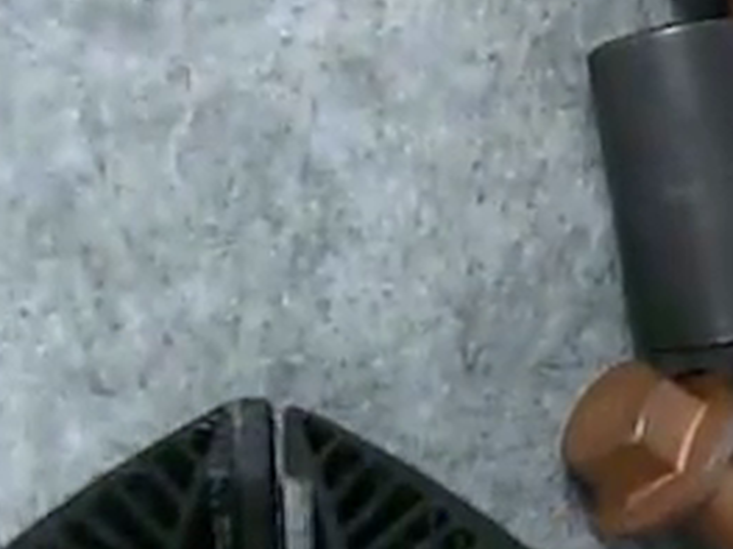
Pixel (x=266, y=90) to pixel (x=556, y=246), how far in millimeters? Number only.
35

What's the distance from my viewpoint to pixel (x=215, y=90) in millimeters? Number only.
128

Depth estimate for pixel (x=37, y=427), please. Use millimeters. Number only.
123

